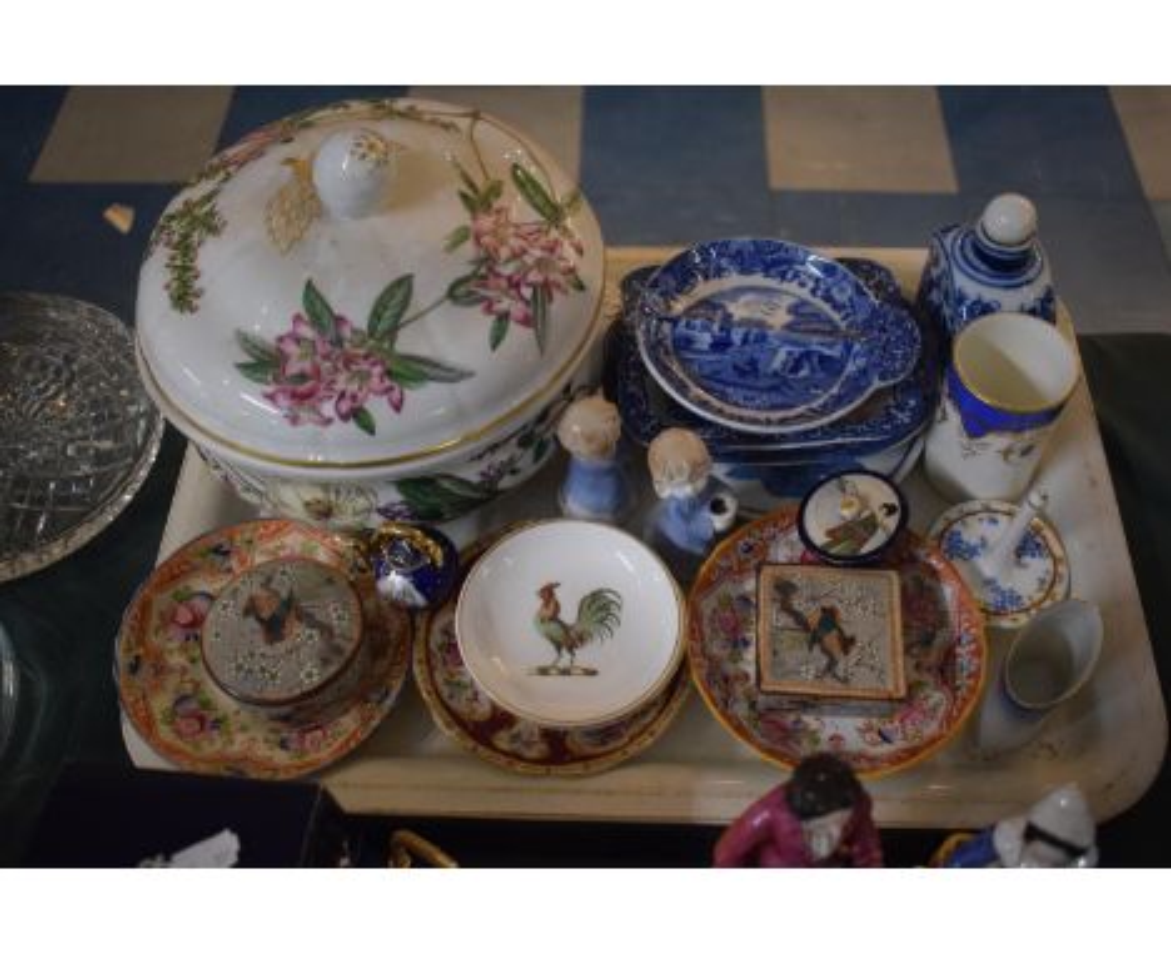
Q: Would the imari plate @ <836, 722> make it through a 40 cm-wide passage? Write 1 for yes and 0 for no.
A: 1
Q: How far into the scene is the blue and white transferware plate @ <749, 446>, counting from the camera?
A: Around 92.2 cm
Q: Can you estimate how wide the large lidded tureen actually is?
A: Around 23.4 cm
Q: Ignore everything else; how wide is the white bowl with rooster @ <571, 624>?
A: Around 12.0 cm
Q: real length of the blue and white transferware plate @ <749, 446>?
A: Around 18.2 cm
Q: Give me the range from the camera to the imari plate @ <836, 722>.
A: Around 89.2 cm
